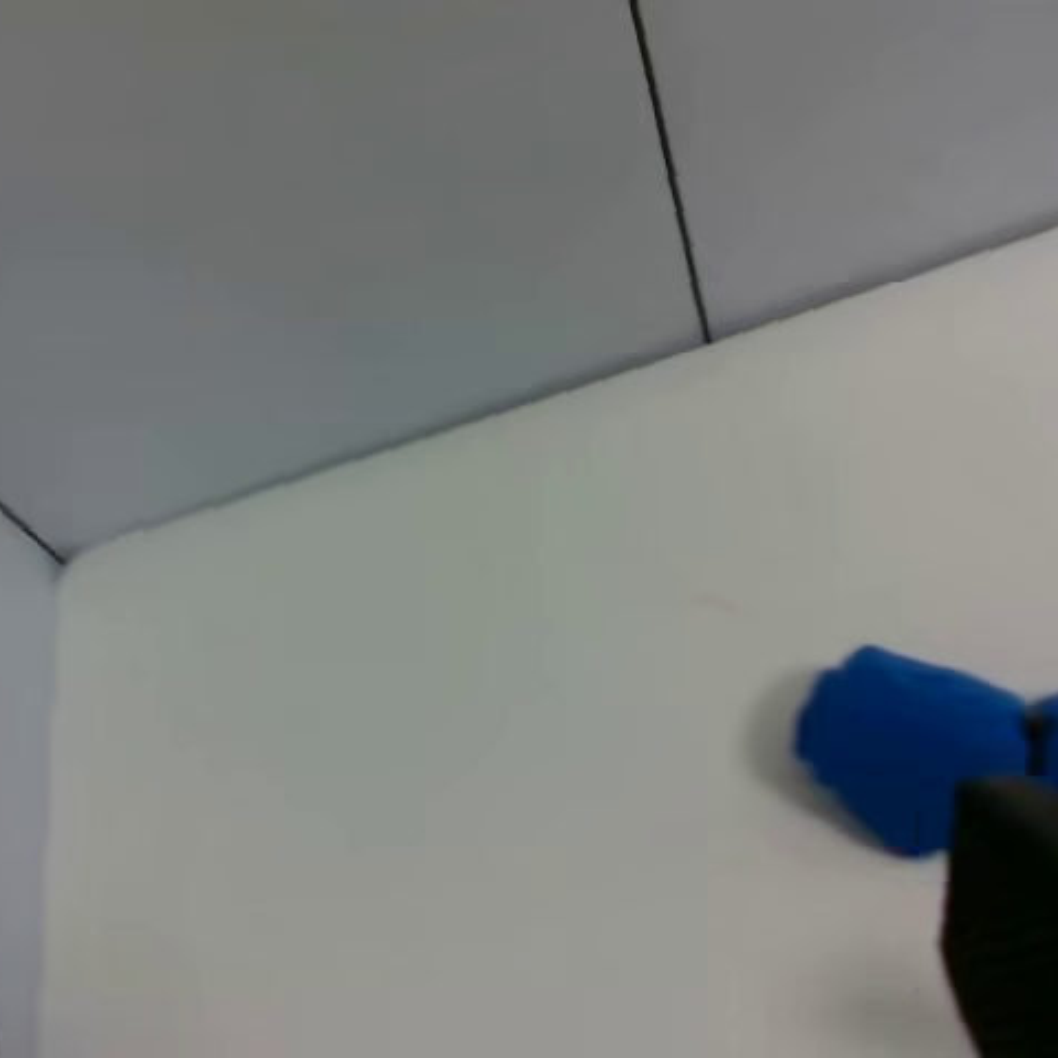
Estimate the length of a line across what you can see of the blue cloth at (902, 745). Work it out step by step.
True size ≈ 7.5 cm
Edge pixels: (844, 806), (968, 677)
Apparent size = √((968 − 844)² + (806 − 677)²) = 179 px
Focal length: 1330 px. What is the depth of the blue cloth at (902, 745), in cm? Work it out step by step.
Distance from the camera = focal length × true size / apparent size = 1330 × 7.5 / 179 = 55.7 cm
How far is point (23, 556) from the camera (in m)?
0.811
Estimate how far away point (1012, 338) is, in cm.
70.6
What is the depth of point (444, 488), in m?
0.770
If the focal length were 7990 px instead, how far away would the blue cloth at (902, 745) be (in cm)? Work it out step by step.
Distance from the camera = focal length × true size / apparent size = 7990 × 7.5 / 179 = 334.8 cm
